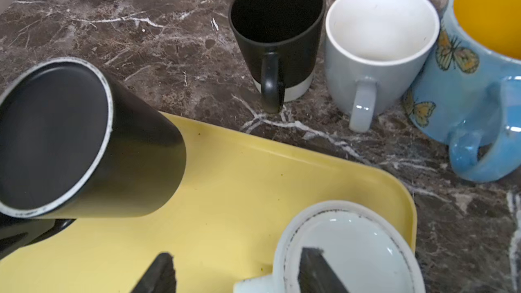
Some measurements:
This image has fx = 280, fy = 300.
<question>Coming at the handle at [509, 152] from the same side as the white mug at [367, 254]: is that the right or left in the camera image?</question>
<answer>Left.</answer>
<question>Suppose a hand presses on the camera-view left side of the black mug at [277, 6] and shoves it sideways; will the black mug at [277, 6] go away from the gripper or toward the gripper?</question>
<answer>Away from the gripper.</answer>
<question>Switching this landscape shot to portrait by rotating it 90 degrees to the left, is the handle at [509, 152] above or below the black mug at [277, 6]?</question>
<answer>Above.</answer>
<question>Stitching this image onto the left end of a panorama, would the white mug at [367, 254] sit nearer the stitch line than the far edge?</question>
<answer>Yes.</answer>
